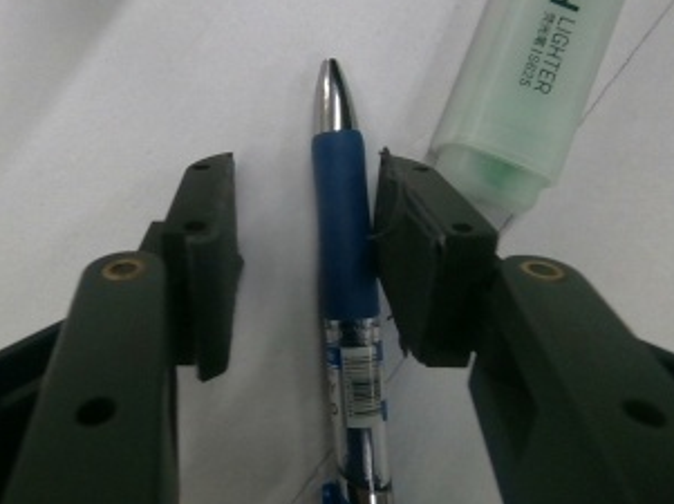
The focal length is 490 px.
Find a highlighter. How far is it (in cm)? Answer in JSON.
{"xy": [502, 140], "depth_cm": 9.3}
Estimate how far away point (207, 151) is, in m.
0.11
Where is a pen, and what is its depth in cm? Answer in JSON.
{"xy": [348, 258], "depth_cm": 9.8}
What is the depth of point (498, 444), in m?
0.07
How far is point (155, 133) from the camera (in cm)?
10.8
